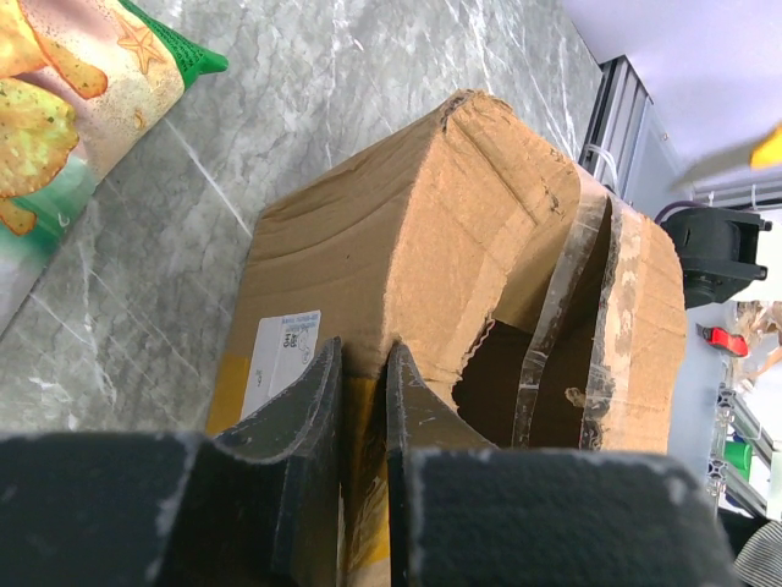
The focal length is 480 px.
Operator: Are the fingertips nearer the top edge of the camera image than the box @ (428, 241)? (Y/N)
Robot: N
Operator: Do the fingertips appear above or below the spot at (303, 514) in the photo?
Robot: above
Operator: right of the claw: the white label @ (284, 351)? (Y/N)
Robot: N
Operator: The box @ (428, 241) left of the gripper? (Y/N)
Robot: N
